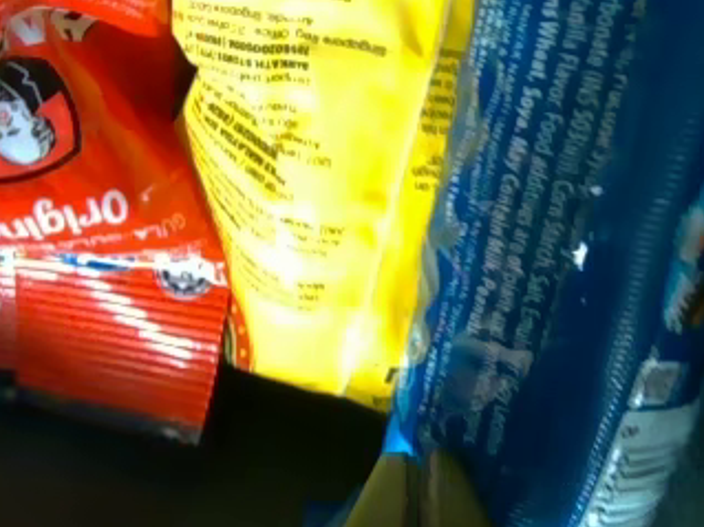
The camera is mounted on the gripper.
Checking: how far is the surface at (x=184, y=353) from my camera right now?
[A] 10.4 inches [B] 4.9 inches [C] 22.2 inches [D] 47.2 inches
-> B
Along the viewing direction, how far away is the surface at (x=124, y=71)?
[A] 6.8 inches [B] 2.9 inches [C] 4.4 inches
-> C
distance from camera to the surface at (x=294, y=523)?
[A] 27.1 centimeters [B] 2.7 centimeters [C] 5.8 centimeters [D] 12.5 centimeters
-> D
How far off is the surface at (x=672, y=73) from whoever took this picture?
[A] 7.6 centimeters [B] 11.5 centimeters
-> A
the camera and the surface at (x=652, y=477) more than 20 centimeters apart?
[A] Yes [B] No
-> B
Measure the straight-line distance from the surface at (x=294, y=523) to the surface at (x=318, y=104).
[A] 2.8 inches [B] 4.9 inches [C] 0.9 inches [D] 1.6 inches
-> A
